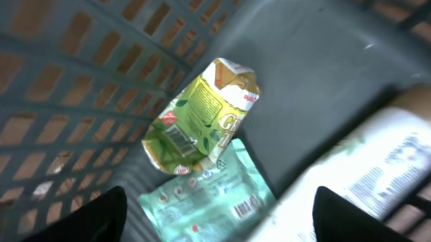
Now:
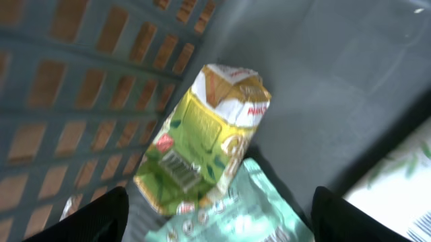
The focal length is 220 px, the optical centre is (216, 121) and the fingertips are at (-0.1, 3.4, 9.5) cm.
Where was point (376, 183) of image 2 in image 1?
[327, 161]
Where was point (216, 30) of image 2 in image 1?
[224, 36]
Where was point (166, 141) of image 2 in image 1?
[170, 117]
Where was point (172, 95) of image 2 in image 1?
[180, 80]
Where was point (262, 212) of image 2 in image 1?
[242, 181]
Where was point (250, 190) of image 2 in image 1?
[235, 163]
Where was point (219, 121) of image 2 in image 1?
[221, 101]
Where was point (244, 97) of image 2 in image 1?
[243, 84]
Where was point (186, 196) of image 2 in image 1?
[183, 161]
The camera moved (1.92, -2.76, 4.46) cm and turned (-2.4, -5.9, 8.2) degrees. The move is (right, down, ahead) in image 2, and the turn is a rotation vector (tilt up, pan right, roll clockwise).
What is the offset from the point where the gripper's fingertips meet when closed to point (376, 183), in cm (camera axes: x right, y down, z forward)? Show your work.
Same point in image 1: (327, 161)
Lens distortion: small
Without the rotation = (327, 161) rotated by (2.4, 5.9, -8.2) degrees = (361, 135)
Shift in y = 135 - 183 = -48 px
Pixels from centre = 135 - 121 = 14 px
Depth = (focal length * move down - pixels from centre * move ahead) / shift = (220 * (-2.76) - 14 * 4.46) / (-48) = (-607.2 - 62.44) / (-48) = -669.64 / (-48) = 14.0 cm
Right of the camera = (x - centre x) * depth / focal length = (376 - 216) * 14.0 / 220 = 10.2 cm
Down from the camera = (y - centre y) * depth / focal length = (183 - 121) * 14.0 / 220 = 3.9 cm
From the fingertips = (right, down, depth) - fingertips = (10.2, 3.9, 14.0) - (-0.1, 3.4, 9.5) = (10.3, 0.5, 4.5) cm
Between the fingers? no
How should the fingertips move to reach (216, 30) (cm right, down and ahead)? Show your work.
Same point in image 1: (224, 36)
Lens distortion: small
Without the rotation = (224, 36) rotated by (2.4, 5.9, -8.2) degrees = (234, 23)
Shift in x = 234 - 216 = 18 px
Pixels from centre = 234 - 216 = 18 px
Depth = (focal length * move right - pixels from centre * move ahead) / shift = (220 * 1.92 - 18 * 4.46) / 18 = (422.4 - 80.28) / 18 = 342.12 / 18 = 19.0 cm
Right of the camera = (x - centre x) * depth / focal length = (216 - 216) * 19.0 / 220 = 0.0 cm
Down from the camera = (y - centre y) * depth / focal length = (30 - 121) * 19.0 / 220 = -7.9 cm
From the fingertips = (right, down, depth) - fingertips = (0.0, -7.9, 19.0) - (-0.1, 3.4, 9.5) = (0.1, -11.3, 9.5) cm
Between the fingers? no
